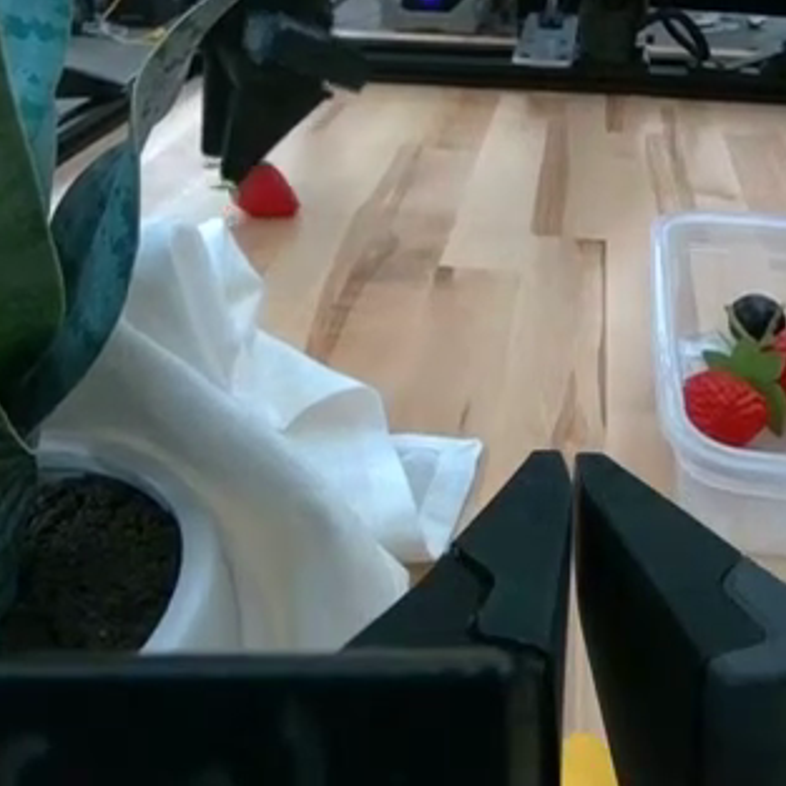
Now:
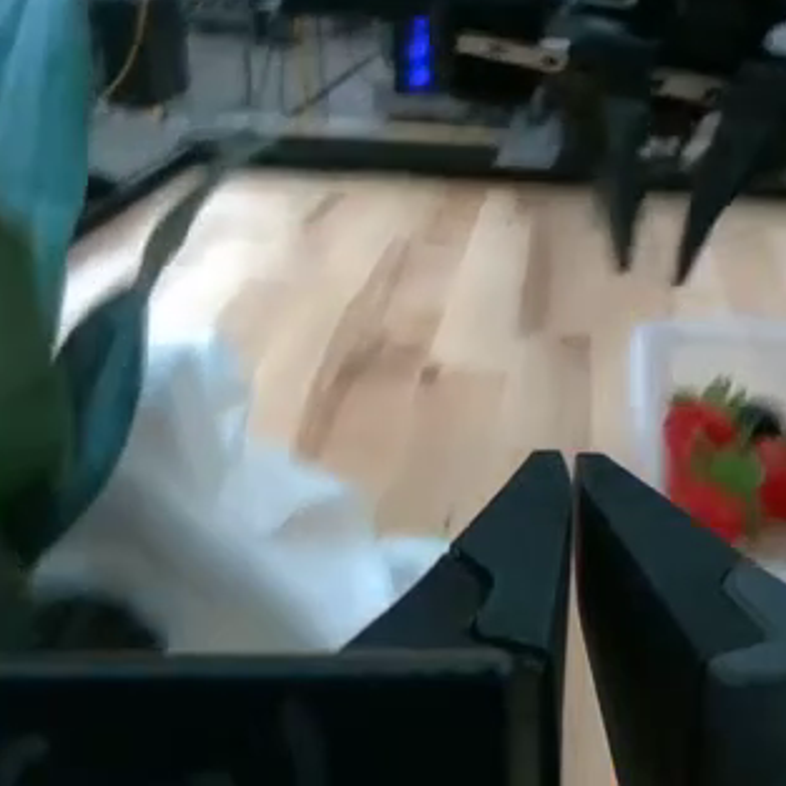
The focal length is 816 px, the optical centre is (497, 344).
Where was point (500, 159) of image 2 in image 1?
[516, 58]
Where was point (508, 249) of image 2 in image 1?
[522, 154]
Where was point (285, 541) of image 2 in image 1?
[298, 434]
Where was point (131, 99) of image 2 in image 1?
[133, 19]
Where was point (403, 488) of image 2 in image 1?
[417, 388]
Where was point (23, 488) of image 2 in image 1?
[17, 348]
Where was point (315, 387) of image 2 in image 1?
[326, 291]
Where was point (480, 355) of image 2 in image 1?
[495, 257]
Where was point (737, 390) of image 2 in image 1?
[757, 285]
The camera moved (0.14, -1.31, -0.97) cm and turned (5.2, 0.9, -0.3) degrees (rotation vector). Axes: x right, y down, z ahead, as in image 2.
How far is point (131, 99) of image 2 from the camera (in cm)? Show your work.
Same point in image 1: (133, 19)
Lens distortion: small
With the camera's turn undone = (133, 19) rotated by (-5.2, -0.9, 0.3) degrees = (131, 98)
Disparity in y = 98 - 99 = -1 px, too small to triangulate
Estimated depth ~ 346.7 cm
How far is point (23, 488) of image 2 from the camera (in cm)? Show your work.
Same point in image 1: (17, 348)
Lens distortion: small
With the camera's turn undone = (17, 348) rotated by (-5.2, -0.9, 0.3) degrees = (-3, 420)
Disparity in y = 420 - 488 = -68 px
Pixels from centre = 420 - 344 = 76 px
Depth = (focal length * move down - pixels from centre * move ahead) / disparity = (816 * (-1.31) - 76 * (-0.97)) / (-68) = (-1068.96 - (-73.72)) / (-68) = -995.24 / (-68) = 14.6 cm
